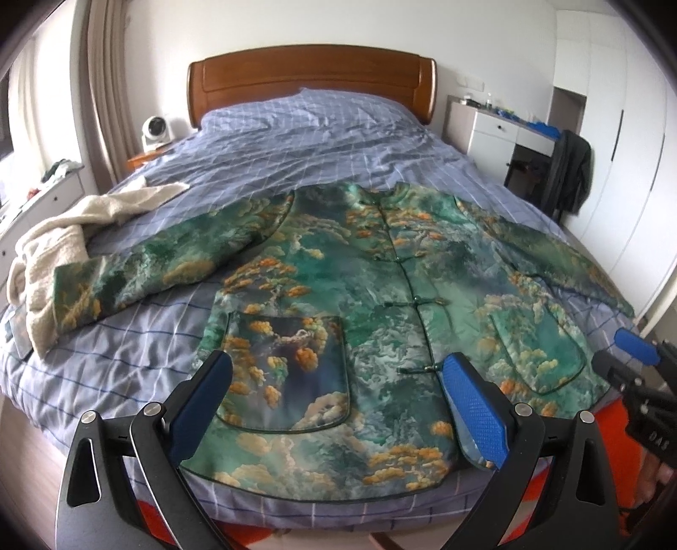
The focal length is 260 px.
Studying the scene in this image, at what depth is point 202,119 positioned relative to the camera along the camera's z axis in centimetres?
133.7

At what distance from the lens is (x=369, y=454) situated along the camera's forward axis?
19.3 centimetres

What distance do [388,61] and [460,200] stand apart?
153.6cm

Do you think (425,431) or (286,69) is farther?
(286,69)

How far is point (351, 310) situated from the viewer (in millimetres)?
320

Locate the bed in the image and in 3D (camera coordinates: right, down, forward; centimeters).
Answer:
[322,140], at (-6.1, -62.1, 104.7)

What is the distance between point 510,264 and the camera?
0.416 meters

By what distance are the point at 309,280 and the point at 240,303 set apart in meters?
0.097

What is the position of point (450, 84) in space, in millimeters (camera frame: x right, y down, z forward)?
(896, -1531, 1478)

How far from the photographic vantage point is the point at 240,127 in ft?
4.084

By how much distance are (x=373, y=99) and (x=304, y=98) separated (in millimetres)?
428

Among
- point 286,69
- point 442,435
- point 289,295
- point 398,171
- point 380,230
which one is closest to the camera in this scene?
point 442,435

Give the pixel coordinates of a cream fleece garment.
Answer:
(55,250)

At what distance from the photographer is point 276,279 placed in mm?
359

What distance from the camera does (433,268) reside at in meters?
0.376

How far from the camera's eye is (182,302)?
330 millimetres

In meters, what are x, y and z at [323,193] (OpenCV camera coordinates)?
(-0.027, -0.185, 0.538)

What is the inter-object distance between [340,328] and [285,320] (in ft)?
0.213

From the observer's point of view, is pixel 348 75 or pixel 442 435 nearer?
pixel 442 435
